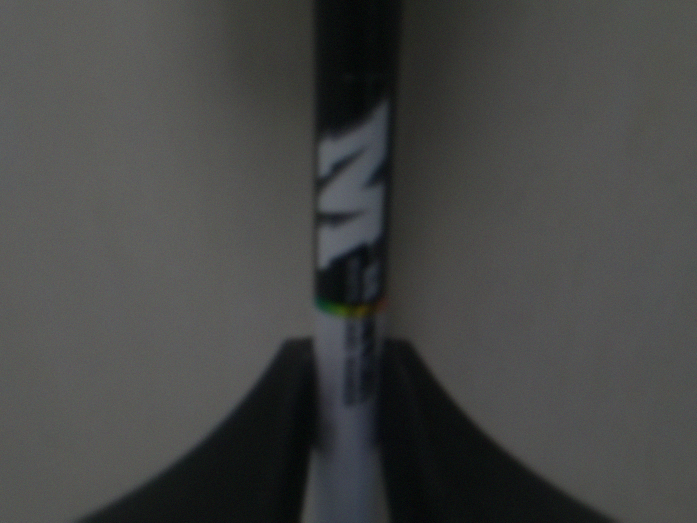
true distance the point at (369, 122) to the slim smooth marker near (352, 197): 13 millimetres
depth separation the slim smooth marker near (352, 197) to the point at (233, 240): 52 millimetres
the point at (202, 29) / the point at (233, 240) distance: 51 millimetres
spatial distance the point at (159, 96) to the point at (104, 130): 22 millimetres
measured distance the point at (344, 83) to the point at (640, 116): 56 millimetres
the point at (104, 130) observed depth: 143 millimetres
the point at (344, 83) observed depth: 82 millimetres
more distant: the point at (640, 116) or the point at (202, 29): the point at (202, 29)
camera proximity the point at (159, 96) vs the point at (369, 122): the point at (369, 122)
